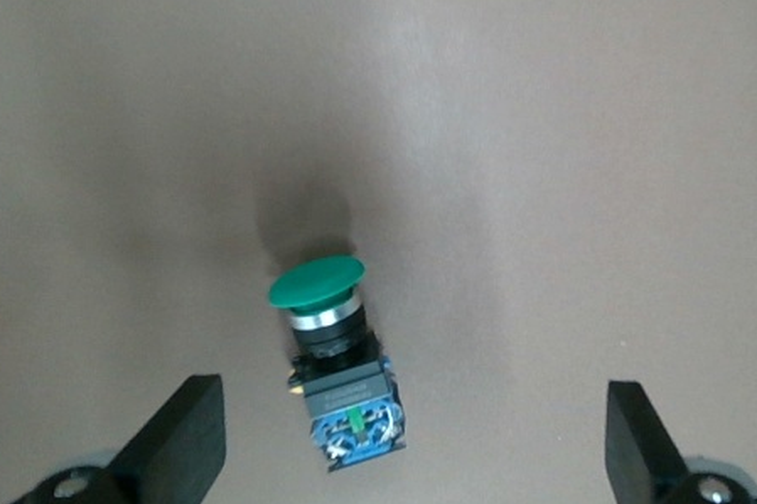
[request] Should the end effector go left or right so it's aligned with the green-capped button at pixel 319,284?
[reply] Left.
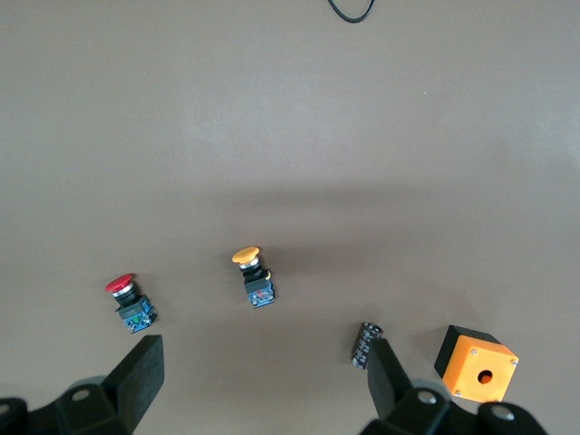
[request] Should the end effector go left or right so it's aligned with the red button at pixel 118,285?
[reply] Left.
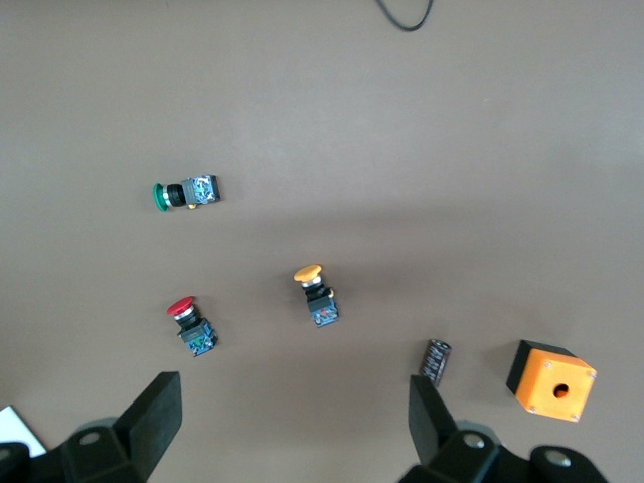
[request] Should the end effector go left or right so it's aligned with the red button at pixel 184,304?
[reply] Left.
